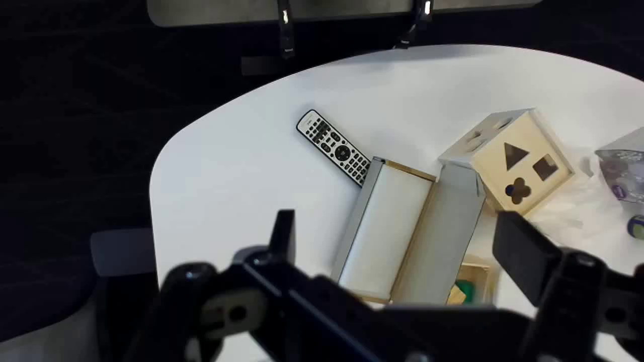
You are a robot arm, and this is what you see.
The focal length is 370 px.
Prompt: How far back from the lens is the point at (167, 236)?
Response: around 27.9 in

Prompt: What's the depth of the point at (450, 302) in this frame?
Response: around 28.8 in

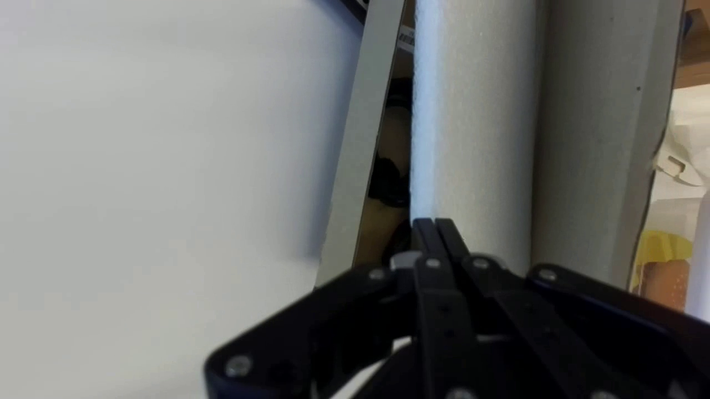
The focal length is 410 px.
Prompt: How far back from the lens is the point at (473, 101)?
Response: around 7.1 in

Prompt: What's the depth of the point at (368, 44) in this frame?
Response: around 10.0 in

